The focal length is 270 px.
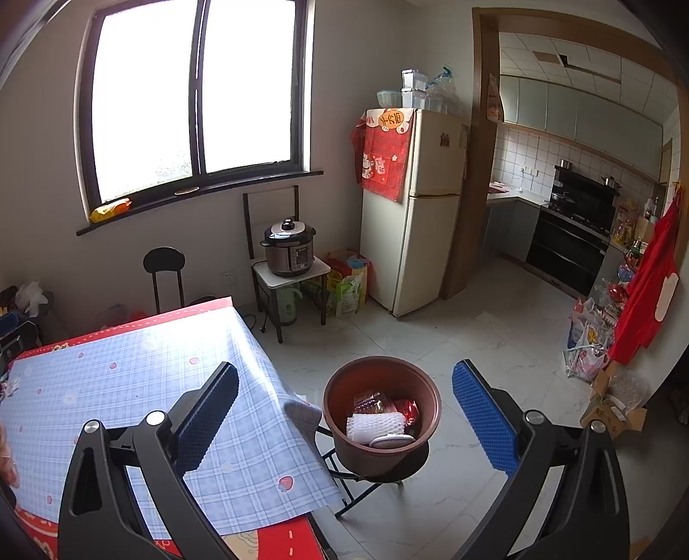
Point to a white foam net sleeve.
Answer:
(377, 427)

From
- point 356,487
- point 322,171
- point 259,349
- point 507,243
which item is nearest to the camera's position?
point 259,349

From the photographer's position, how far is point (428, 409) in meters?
0.544

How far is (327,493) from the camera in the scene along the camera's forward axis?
12.44 inches

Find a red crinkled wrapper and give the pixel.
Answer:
[407, 409]

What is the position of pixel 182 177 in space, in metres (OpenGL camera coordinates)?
(-0.949, 0.648, -1.267)

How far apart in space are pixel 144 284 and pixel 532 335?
8.926 ft

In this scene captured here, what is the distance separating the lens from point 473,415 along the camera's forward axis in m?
0.087

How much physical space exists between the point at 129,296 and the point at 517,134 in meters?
4.281

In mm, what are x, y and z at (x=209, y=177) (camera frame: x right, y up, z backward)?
(-794, 653, -1346)

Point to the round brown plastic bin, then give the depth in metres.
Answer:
(340,388), 0.585 metres

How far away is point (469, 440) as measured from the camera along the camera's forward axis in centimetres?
103.6

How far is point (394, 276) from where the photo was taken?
5.602 feet

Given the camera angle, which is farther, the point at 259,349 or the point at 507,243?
the point at 507,243

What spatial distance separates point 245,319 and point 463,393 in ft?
5.981

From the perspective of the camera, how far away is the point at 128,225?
105.6cm

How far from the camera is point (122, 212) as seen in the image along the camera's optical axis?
1002mm

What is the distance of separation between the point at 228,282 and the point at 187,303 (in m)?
0.316

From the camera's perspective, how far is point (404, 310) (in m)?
1.821

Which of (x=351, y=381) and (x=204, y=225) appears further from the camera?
(x=204, y=225)
